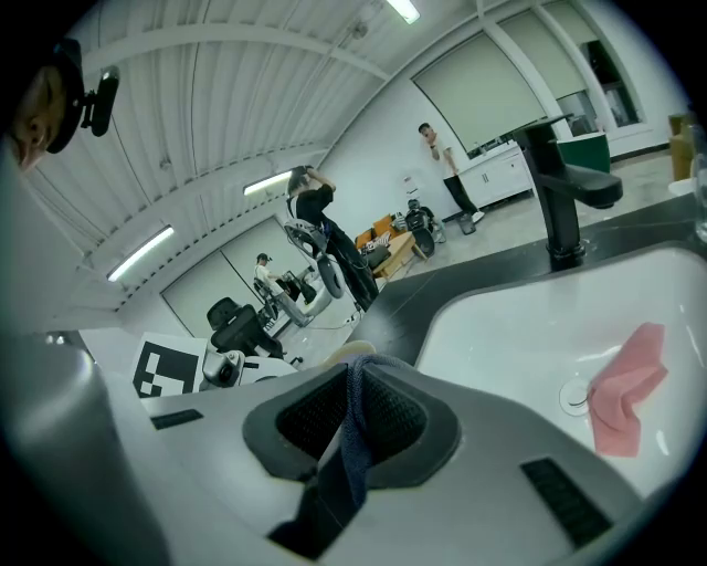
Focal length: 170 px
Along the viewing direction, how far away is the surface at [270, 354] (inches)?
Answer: Estimated at 59 in.
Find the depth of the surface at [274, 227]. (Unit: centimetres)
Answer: Its depth is about 421 cm.
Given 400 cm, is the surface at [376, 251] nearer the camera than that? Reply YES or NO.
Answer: YES.
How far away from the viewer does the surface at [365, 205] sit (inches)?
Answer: 144 in from the camera.
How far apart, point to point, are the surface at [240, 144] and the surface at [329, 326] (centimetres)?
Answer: My estimate is 297 cm.
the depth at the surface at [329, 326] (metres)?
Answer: About 2.42 m from the camera.
